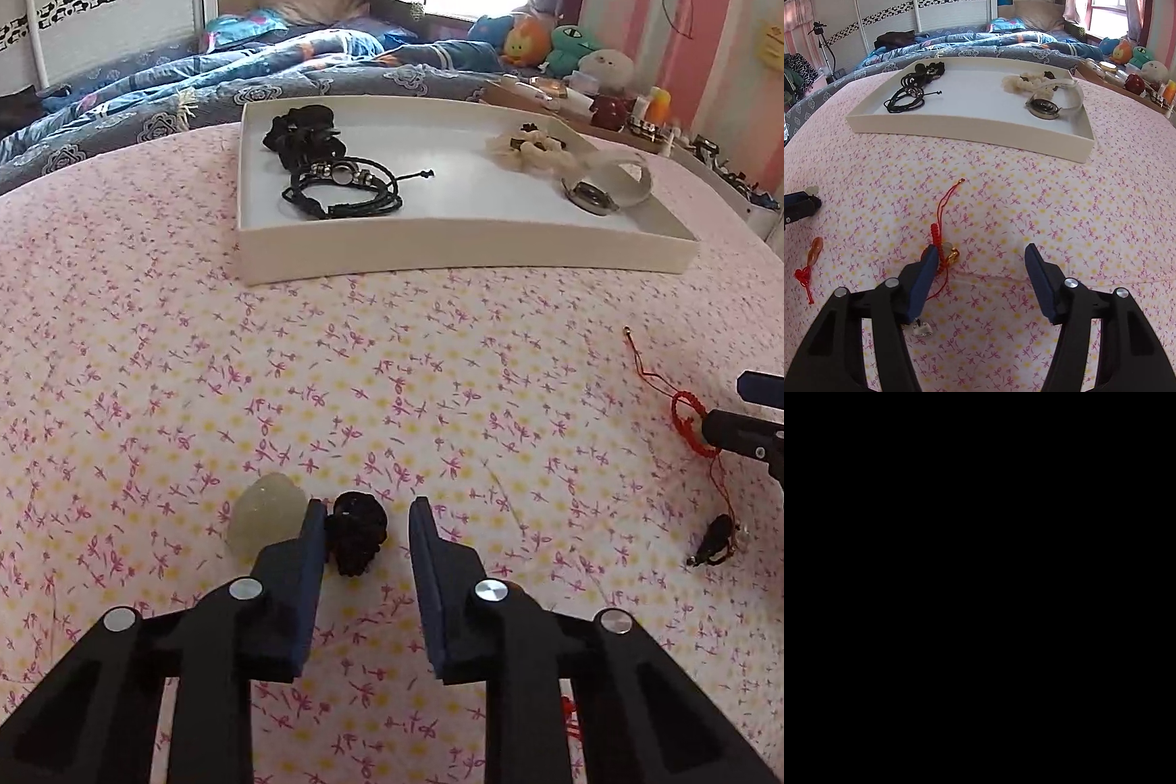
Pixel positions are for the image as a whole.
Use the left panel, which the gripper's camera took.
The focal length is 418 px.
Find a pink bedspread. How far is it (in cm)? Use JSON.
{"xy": [97, 385], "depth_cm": 16.1}
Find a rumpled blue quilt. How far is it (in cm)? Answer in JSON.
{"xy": [163, 89], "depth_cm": 86.3}
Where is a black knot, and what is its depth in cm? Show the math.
Position in the image: (361, 530)
Opposite edges: (357, 491), (357, 576)
Span in pixels = 576 - 491 = 85 px
Real span ~ 2.7 cm
Depth = focal length * real span / span in pixels = 418 * 2.7 / 85 = 13.3 cm
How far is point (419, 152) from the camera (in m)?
0.299
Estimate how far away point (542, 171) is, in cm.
29.4
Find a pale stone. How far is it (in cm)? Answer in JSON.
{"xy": [267, 516], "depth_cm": 13.6}
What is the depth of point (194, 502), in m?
0.138
